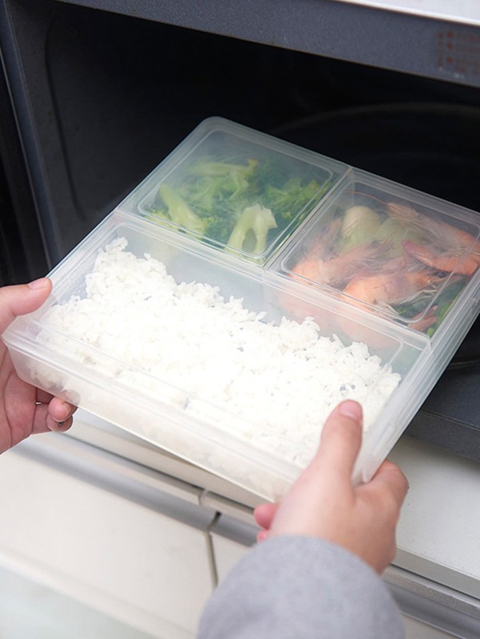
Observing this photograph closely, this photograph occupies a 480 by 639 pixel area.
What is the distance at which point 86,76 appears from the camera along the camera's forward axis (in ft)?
2.20

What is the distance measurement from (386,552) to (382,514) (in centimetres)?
2

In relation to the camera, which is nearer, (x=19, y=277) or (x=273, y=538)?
(x=273, y=538)

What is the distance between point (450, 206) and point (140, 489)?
0.40 metres

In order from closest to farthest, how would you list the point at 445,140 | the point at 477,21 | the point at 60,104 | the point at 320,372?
1. the point at 477,21
2. the point at 320,372
3. the point at 60,104
4. the point at 445,140

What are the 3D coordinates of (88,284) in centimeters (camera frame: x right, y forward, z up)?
(-12, 58, 3)

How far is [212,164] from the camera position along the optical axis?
666 millimetres

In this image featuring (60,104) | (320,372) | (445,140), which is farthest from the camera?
(445,140)

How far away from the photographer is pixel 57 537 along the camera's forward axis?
88 cm

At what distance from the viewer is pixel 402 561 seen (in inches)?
23.0

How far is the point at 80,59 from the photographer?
66 cm

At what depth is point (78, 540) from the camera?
86cm

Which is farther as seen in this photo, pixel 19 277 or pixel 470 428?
pixel 19 277

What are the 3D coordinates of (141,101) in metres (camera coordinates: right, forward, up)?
(-0.10, 0.75, 0.22)

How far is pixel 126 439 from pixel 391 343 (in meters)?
0.27

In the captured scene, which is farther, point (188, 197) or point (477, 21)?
point (188, 197)

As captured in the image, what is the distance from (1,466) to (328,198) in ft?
1.60

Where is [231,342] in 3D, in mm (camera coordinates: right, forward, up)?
(-6, 550, -17)

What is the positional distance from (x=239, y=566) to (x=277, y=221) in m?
0.30

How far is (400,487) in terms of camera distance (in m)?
0.48

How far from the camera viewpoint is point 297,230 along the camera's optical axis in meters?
0.61

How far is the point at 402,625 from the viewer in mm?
427

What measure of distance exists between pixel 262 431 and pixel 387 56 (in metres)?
0.24
